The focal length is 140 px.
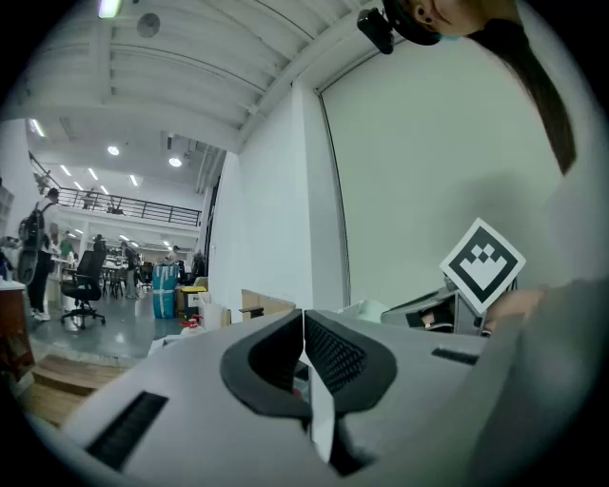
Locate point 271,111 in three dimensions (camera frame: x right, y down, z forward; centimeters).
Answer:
(-35.3, -142.0, 123.1)

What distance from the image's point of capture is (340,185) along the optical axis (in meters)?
0.718

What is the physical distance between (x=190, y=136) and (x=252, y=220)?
1563 mm

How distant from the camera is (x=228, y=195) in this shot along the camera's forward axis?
1.739 m

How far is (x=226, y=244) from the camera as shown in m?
1.449

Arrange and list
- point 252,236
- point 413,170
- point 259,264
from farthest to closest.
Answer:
point 252,236 → point 259,264 → point 413,170

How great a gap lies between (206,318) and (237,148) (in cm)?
211.2

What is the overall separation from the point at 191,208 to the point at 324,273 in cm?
720.5

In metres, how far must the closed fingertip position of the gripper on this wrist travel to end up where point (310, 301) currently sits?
0.403

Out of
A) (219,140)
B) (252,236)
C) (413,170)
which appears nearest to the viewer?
(413,170)

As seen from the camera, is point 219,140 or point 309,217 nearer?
point 309,217

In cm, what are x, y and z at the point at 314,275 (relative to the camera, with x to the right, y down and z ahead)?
(3.7, 12.2, 50.3)

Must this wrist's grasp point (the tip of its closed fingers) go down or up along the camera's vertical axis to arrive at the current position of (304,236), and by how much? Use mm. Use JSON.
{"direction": "up", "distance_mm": 72}

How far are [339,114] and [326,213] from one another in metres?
0.784

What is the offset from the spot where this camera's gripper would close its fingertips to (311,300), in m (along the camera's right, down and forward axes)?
(0.019, 0.152, 0.368)

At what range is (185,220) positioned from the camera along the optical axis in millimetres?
5128

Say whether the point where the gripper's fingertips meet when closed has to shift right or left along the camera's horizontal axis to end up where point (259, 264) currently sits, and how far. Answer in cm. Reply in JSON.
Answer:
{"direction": "left", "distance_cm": 27.3}

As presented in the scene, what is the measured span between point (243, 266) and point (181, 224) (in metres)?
6.279

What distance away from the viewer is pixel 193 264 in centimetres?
412.8

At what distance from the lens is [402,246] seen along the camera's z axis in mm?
476

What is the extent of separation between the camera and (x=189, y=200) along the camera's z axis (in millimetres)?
5323

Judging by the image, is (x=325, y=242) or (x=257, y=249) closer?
(x=325, y=242)

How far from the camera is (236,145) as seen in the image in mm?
1631

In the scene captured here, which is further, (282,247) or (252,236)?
(252,236)

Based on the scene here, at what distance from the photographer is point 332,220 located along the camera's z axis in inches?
25.50

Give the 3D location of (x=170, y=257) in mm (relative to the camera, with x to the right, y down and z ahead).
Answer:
(-5066, 612, 4282)

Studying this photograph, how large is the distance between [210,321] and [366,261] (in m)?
1.546
